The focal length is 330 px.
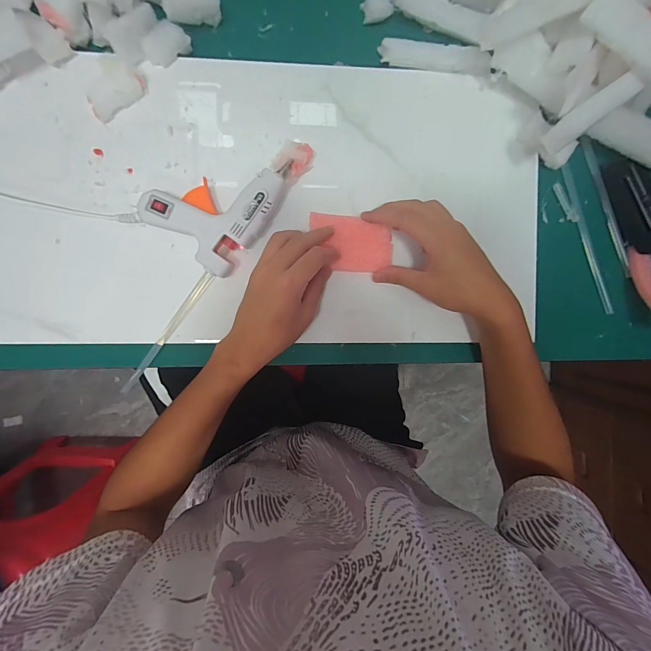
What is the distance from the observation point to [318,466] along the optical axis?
13.97 inches

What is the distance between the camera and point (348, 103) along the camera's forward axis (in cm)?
36.1

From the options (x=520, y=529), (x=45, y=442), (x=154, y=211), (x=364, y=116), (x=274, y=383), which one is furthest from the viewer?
(x=45, y=442)

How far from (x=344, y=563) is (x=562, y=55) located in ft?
1.578

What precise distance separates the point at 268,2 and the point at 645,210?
484mm

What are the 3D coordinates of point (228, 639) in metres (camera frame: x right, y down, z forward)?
(-0.054, 0.175, 0.184)

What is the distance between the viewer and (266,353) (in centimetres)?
31.4

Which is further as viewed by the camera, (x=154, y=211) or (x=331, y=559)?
(x=154, y=211)

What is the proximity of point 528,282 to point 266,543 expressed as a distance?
1.227 feet

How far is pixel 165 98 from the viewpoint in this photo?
1.133 ft

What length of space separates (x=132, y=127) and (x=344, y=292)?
27.9 cm

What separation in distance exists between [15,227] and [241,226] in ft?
0.803

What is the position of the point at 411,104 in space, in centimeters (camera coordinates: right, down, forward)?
(9.5, -24.5, 36.6)

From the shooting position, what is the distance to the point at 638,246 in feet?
1.251

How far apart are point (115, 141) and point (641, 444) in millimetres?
1277

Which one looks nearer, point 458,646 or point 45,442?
point 458,646

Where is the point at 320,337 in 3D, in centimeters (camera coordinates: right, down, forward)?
(-0.6, 1.3, 36.5)

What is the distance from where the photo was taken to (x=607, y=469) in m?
0.963

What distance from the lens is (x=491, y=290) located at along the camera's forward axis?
0.310 m

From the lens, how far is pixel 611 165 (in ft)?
1.247

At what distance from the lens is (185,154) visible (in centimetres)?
34.8

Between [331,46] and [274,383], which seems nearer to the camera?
[331,46]

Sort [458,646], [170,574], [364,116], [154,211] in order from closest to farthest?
1. [458,646]
2. [170,574]
3. [154,211]
4. [364,116]
